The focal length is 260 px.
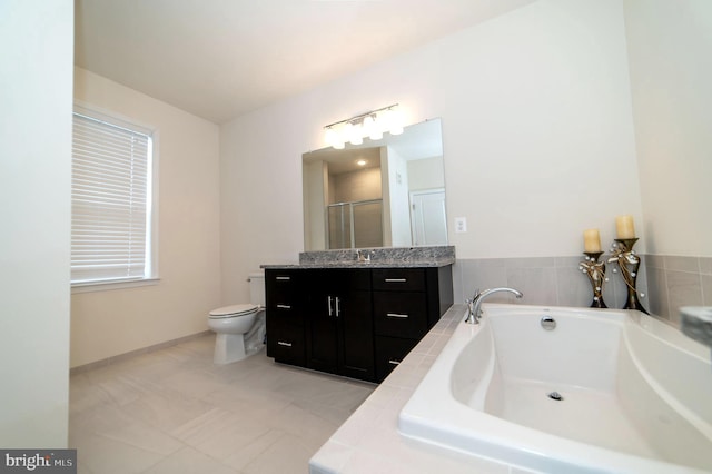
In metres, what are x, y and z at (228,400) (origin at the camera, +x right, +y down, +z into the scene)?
(-0.83, 1.06, 1.67)

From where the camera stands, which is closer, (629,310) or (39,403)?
(39,403)

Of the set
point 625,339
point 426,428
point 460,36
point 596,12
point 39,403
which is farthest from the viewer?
point 460,36

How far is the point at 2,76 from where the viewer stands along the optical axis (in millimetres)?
972

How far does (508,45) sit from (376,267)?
185cm

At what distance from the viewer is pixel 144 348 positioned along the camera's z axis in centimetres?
250

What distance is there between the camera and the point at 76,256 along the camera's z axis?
2.16 m

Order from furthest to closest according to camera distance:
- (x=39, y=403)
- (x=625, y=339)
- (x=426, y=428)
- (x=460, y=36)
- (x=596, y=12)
(x=460, y=36)
(x=596, y=12)
(x=625, y=339)
(x=39, y=403)
(x=426, y=428)

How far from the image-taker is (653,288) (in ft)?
4.72

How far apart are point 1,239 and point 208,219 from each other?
7.56 ft

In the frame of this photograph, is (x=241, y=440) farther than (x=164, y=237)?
No

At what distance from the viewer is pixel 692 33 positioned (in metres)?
1.04

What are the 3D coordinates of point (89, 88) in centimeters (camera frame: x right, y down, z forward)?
(-237, -132, 229)

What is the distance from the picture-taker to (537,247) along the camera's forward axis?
175cm

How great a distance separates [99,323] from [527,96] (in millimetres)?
3876

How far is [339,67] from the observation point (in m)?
2.35

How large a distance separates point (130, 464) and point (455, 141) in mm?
2661

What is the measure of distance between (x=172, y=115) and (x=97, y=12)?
1188 mm

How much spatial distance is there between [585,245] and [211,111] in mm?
3737

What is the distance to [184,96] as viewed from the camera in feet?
8.86

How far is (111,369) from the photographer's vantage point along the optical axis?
2.19 m

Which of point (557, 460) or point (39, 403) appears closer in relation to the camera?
point (557, 460)

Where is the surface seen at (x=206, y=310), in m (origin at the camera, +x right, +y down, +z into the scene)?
(-1.77, 0.87, 3.04)
